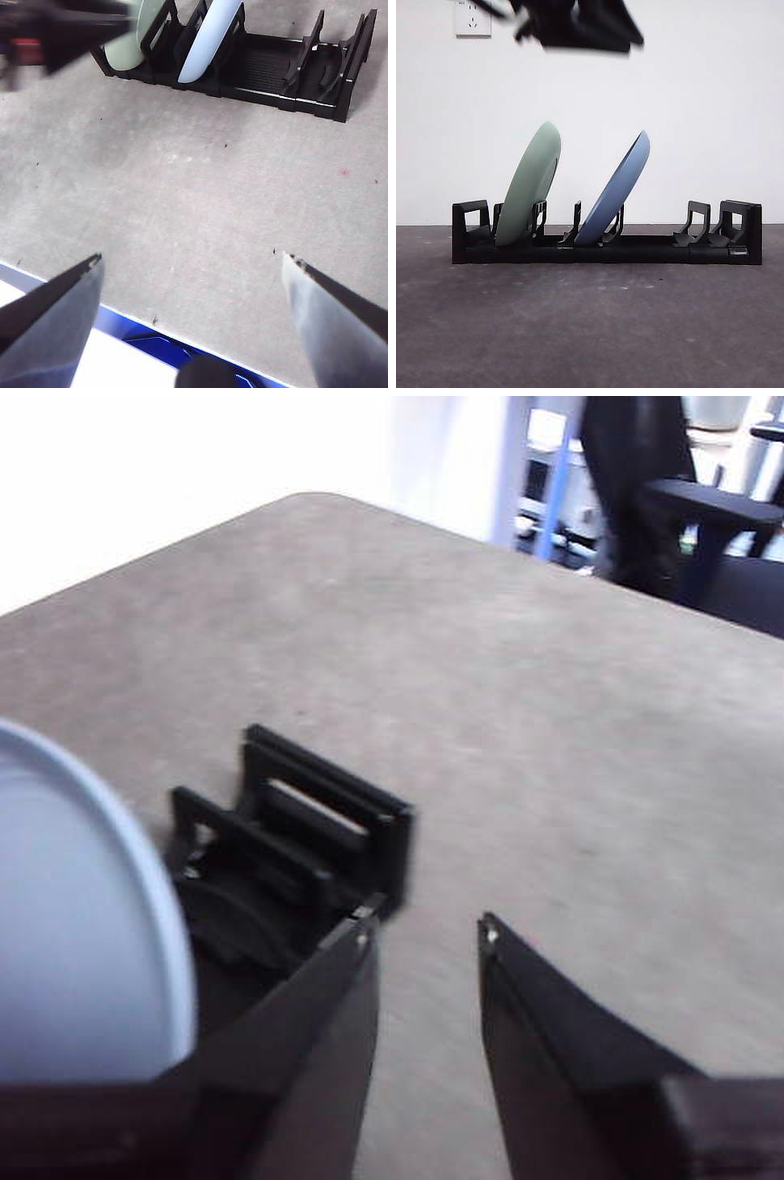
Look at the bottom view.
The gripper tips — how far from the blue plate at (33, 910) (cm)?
about 22.0 cm
